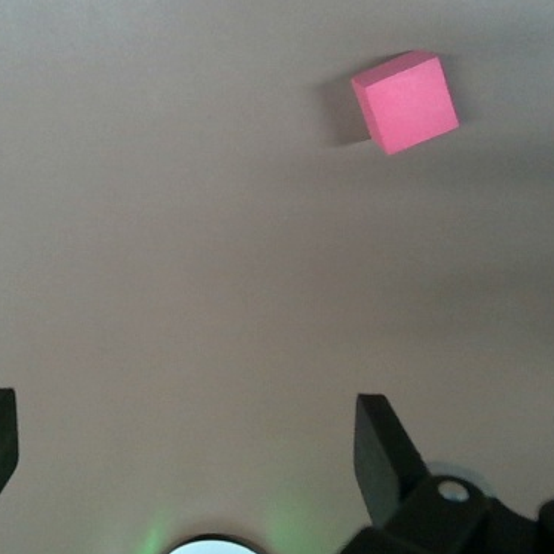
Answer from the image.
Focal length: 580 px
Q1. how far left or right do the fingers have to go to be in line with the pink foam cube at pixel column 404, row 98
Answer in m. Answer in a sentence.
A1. The lateral shift required before the jaws line up with the pink foam cube at pixel column 404, row 98 is 0.152 meters right.

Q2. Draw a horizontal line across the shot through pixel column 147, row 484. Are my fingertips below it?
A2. No.

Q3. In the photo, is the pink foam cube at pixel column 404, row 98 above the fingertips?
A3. Yes.

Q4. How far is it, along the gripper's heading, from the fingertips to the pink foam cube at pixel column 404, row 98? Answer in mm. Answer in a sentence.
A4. Moving straight along its axis, the tool tip reaches the level of the pink foam cube at pixel column 404, row 98 after 296 millimeters.

